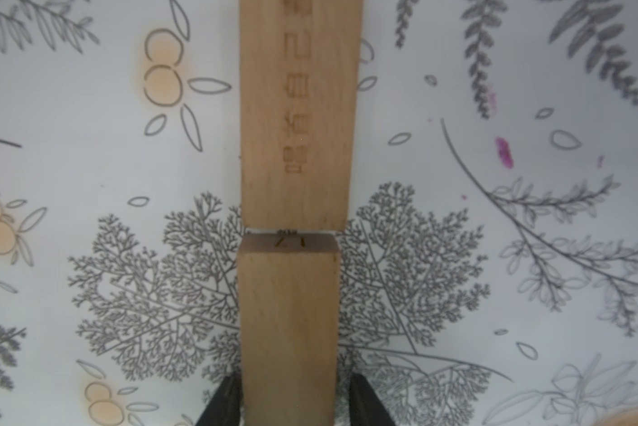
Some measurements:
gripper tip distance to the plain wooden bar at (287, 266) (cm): 4.6
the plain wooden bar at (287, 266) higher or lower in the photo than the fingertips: higher
